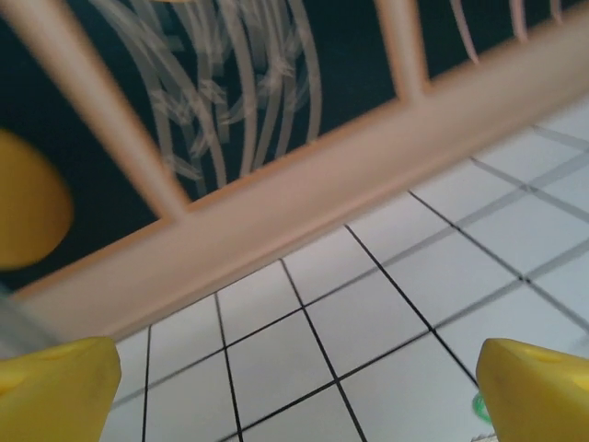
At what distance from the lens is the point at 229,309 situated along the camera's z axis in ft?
1.502

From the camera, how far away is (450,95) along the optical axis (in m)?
0.498

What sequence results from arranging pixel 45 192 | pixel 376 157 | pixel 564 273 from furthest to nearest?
pixel 376 157
pixel 45 192
pixel 564 273

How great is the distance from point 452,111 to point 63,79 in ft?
1.585

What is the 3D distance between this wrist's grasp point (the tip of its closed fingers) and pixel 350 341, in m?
0.284

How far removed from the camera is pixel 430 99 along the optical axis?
0.494m

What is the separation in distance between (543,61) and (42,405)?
657 mm

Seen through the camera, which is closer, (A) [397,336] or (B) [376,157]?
(A) [397,336]

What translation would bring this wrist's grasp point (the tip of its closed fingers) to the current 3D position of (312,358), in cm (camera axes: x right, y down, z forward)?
(1.8, 10.0, 26.6)

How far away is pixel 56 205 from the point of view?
427 mm

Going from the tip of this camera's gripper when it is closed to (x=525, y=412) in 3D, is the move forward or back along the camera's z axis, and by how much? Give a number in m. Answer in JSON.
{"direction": "back", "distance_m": 0.017}

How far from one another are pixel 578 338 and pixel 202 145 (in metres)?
0.413

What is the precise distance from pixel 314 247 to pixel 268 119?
17.6cm

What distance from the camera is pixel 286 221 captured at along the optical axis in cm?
52.5

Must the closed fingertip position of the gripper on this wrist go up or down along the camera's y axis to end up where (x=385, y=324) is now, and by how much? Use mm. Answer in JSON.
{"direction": "down", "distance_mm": 66}

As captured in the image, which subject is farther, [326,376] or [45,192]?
[45,192]

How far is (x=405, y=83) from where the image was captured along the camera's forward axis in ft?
1.551

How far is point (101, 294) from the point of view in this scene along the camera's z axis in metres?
0.500

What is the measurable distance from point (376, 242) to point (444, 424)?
0.220 meters

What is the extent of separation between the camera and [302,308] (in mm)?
418

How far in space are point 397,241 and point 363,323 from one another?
0.119 metres

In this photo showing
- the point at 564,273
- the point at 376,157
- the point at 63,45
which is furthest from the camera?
the point at 376,157

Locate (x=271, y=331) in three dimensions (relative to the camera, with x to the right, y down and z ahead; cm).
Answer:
(-2.3, 12.0, 40.6)

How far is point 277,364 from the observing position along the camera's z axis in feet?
1.214

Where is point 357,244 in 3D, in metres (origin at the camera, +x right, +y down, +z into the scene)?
(0.082, 0.027, 0.461)

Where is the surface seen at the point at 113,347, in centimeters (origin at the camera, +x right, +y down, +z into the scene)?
(-4.6, 3.2, 9.3)

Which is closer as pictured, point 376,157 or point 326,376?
point 326,376
